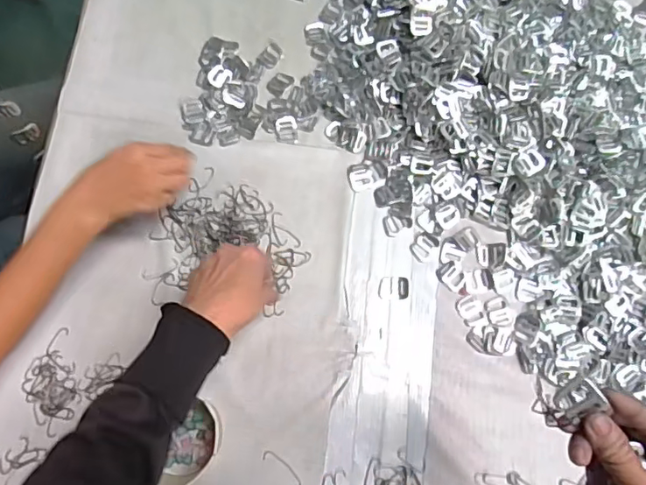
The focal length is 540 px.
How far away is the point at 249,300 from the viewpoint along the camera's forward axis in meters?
0.449

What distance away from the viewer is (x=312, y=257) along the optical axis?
0.623 m

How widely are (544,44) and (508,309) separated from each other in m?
0.338

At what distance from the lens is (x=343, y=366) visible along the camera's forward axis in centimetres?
59.1

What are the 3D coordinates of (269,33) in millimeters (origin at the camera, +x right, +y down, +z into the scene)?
(-72, -280, 719)

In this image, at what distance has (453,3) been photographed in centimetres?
66.9

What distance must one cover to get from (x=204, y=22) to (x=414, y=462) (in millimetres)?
600

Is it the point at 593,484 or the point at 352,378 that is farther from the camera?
the point at 352,378

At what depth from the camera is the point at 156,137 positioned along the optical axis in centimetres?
66.6

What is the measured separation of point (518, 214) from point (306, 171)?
25.7 cm

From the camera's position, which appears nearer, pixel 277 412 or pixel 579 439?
pixel 579 439

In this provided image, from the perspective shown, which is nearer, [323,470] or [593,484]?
[593,484]

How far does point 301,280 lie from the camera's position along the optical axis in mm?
617

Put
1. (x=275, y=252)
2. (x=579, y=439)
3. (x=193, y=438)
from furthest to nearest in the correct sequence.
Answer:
(x=275, y=252) > (x=193, y=438) > (x=579, y=439)

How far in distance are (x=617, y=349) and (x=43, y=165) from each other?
2.291 feet

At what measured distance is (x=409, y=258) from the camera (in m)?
0.627

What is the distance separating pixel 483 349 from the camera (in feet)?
1.960

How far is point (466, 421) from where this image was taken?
1.894 ft

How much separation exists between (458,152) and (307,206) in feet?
0.630

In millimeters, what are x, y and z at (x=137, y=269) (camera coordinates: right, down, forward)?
(-212, 30, 615)

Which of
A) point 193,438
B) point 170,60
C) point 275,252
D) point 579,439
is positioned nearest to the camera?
point 579,439

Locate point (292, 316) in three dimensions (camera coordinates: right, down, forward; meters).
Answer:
(-0.034, 0.083, 0.604)

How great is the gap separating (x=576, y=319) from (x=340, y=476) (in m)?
0.312
